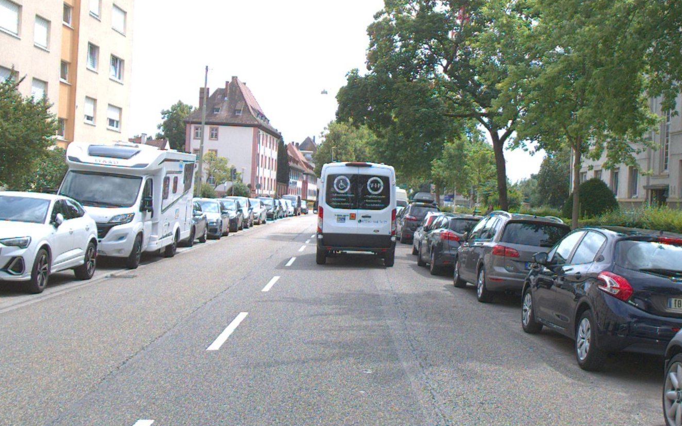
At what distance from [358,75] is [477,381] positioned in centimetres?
3113

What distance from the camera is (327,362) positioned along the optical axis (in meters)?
8.10

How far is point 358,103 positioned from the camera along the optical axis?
3806cm

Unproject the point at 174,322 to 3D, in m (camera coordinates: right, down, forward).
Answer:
(-2.15, 1.36, 10.91)

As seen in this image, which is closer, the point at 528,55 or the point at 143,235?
the point at 143,235

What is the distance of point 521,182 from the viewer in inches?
2702

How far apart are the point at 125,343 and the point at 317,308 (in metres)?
3.61

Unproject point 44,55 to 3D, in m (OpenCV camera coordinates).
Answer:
(-13.79, -7.02, 39.22)

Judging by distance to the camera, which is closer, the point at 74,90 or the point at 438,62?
the point at 438,62

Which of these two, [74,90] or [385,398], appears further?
[74,90]

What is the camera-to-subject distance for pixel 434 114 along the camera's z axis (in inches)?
1387

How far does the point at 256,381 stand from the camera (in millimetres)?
7209

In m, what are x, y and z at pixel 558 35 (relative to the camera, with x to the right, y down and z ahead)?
(6.73, -5.25, 25.63)

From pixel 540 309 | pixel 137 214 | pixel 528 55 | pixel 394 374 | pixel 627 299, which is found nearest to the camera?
pixel 394 374

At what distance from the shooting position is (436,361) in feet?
27.3

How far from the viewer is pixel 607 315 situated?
8.27m

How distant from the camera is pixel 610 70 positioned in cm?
1486

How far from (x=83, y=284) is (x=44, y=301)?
278 cm

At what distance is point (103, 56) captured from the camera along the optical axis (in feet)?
154

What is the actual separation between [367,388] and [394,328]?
11.3 feet

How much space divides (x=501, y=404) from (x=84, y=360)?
4.15m

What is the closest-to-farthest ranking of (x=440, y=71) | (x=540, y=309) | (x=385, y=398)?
(x=385, y=398)
(x=540, y=309)
(x=440, y=71)

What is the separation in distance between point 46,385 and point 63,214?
8.02 metres
